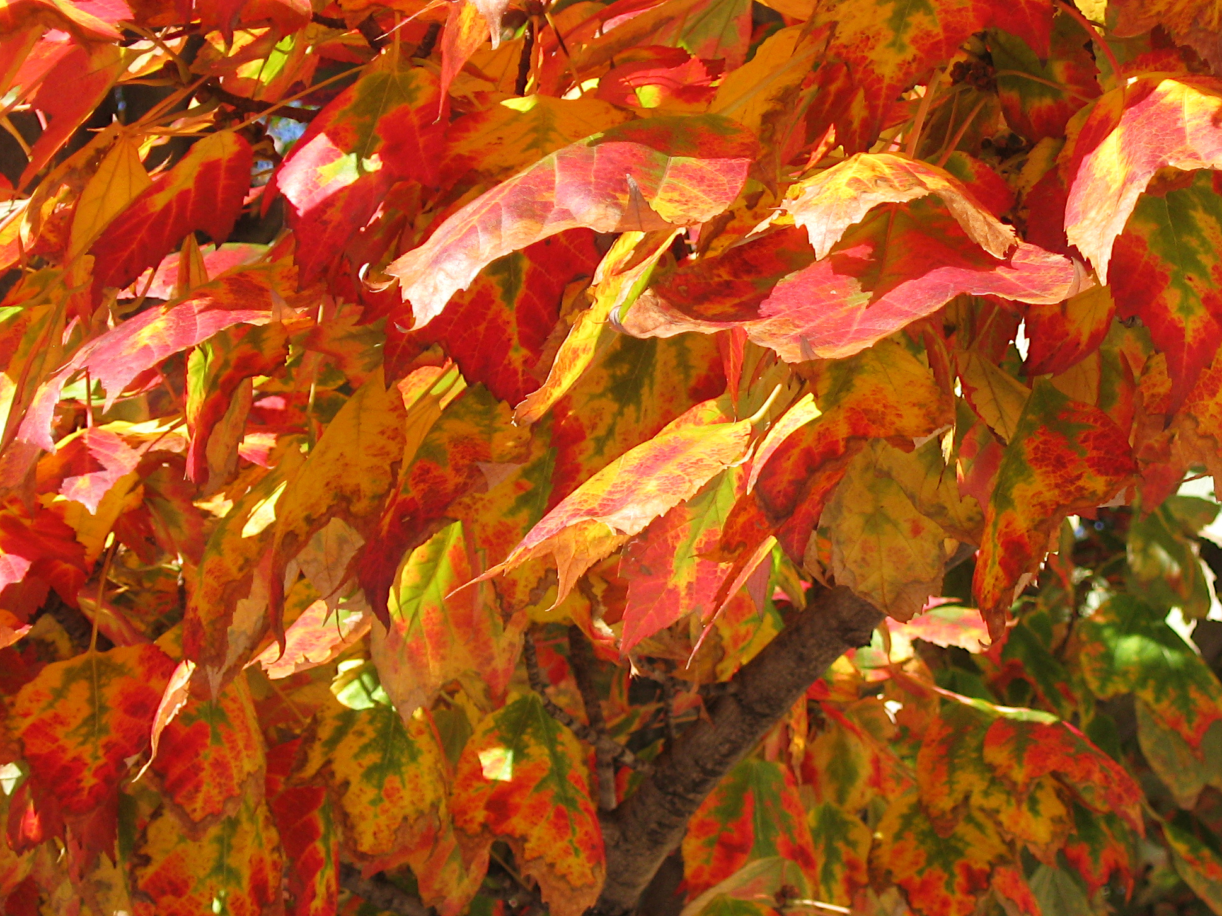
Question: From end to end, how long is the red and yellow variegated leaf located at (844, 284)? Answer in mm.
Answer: Around 136 mm, longest side.

